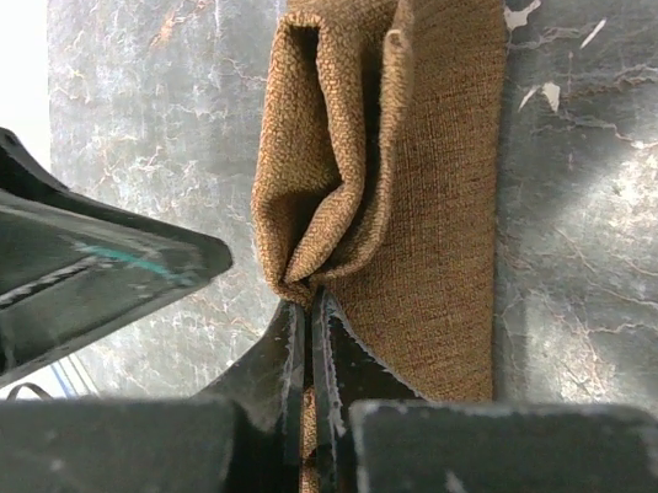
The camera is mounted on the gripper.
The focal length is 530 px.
**Tell me the distance from the viewpoint to pixel (294, 94).
[a] 7.3 centimetres [b] 19.0 centimetres [c] 11.8 centimetres [d] 4.5 centimetres**
[c]

**At what distance from the camera does pixel (188, 351) appear?
[a] 18.4 centimetres [b] 34.0 centimetres [c] 10.0 centimetres**
[b]

**How far from the camera would you say pixel (108, 257) is?
[a] 4.7 centimetres [b] 9.0 centimetres [c] 17.2 centimetres [d] 2.5 centimetres**
[c]

**How far is pixel (477, 271) from where the picture was taken?
[a] 27.4 centimetres [b] 5.3 centimetres [c] 9.1 centimetres [d] 15.8 centimetres**
[d]

**For this image, determine the depth of pixel (405, 322).
[a] 29.3 centimetres [b] 15.3 centimetres**
[b]

**Tell me if pixel (332, 64) is nearer to the camera than 19 centimetres.
[a] Yes [b] No**
[a]

**For this image, determine the depth of pixel (325, 160).
[a] 18.9 centimetres [b] 12.8 centimetres**
[b]

**Say how far pixel (108, 257) is from pixel (294, 94).
[a] 9.2 centimetres [b] 5.8 centimetres**
[a]

